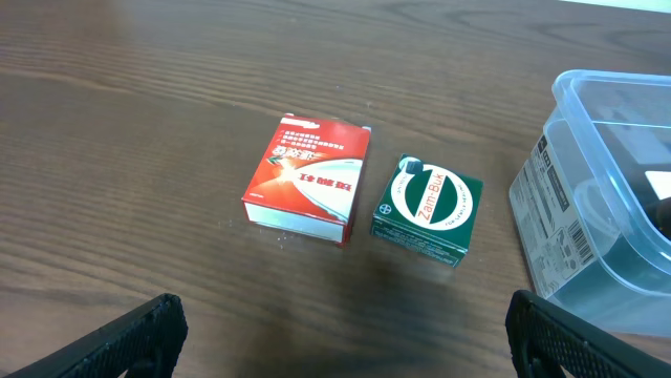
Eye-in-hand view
| EE-frame vertical error the container at (590, 189) (millimetres; positive means down) | -1 |
| the container at (590, 189) side relative to gripper (left/right) | right |
| lateral correction for the red box at (301, 190) | left |
| hand lateral shift for the dark green ointment box at (427, 206) (millimetres; positive means left) | -60 |
